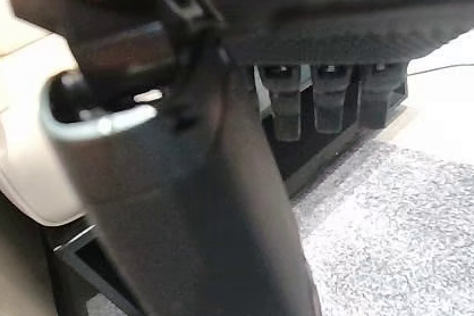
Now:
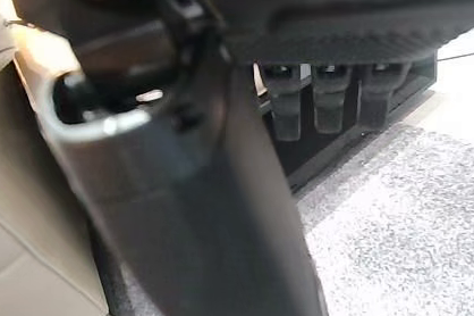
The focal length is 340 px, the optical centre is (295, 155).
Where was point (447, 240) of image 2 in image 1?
[423, 262]
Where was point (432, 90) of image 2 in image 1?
[404, 105]
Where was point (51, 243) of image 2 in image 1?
[1, 294]
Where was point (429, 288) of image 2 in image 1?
[406, 315]
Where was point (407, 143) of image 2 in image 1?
[381, 161]
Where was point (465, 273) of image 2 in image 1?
[442, 297]
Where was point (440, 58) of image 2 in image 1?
[410, 73]
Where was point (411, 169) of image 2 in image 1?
[385, 188]
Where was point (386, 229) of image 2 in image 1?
[362, 252]
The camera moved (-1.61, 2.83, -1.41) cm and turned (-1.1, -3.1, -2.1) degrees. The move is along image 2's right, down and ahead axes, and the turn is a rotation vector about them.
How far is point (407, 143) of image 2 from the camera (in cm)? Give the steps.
Same point in image 1: (381, 161)
Lens distortion: small
Corrected for the turn = (381, 161) rotated by (1.1, 3.1, 2.1) degrees = (401, 158)
Disparity in y = 158 - 143 = 15 px
Pixels from centre = 158 - 155 = 3 px
Depth = (focal length * move down - pixels from centre * move ahead) / disparity = (340 * 2.83 - 3 * (-1.41)) / 15 = (962.2 - (-4.23)) / 15 = 966.43 / 15 = 64.4 cm
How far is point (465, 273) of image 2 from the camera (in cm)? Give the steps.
Same point in image 1: (442, 297)
Lens distortion: small
Corrected for the turn = (442, 297) rotated by (1.1, 3.1, 2.1) degrees = (458, 299)
Disparity in y = 299 - 273 = 26 px
Pixels from centre = 299 - 155 = 144 px
Depth = (focal length * move down - pixels from centre * move ahead) / disparity = (340 * 2.83 - 144 * (-1.41)) / 26 = (962.2 - (-203.04)) / 26 = 1165.24 / 26 = 44.8 cm
